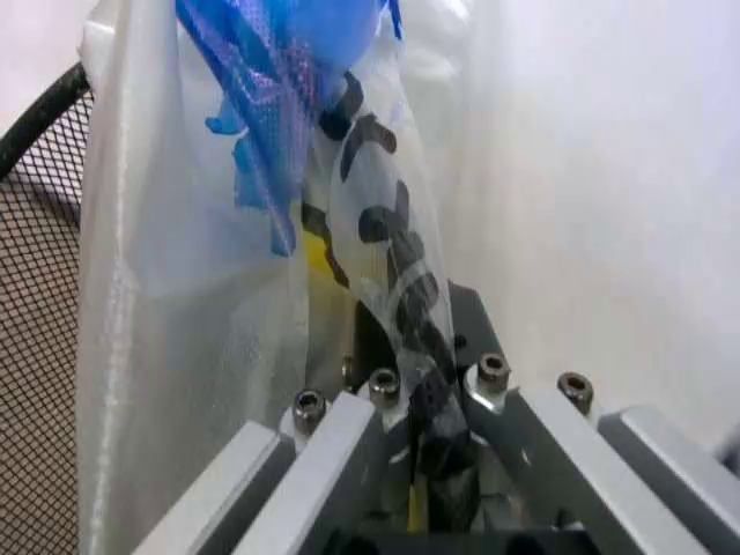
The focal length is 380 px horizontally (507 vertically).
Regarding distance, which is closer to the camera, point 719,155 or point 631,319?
point 719,155

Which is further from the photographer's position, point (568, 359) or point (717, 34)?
point (568, 359)

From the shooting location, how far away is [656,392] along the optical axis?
0.388 metres

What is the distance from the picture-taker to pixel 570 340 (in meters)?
0.408

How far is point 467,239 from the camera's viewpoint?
1.365ft

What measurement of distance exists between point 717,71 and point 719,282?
0.138 meters

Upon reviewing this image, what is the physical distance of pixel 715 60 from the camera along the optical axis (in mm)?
279

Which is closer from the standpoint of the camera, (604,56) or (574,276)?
(604,56)

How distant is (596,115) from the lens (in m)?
0.323

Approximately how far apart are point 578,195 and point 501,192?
70 millimetres

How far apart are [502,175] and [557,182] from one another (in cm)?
5.1

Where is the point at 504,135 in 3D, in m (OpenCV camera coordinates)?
(0.133, -0.105, 0.362)

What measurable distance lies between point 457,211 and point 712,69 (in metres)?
0.215

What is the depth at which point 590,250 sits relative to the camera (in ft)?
1.197

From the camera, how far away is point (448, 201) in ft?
1.237

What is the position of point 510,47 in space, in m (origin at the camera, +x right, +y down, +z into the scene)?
(0.128, -0.156, 0.333)

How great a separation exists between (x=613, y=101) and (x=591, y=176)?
5.0cm

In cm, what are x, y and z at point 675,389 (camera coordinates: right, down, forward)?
(31.5, 8.3, 37.8)

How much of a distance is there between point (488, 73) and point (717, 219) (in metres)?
0.214

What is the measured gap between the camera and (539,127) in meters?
0.346

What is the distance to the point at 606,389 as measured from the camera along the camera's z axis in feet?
1.345
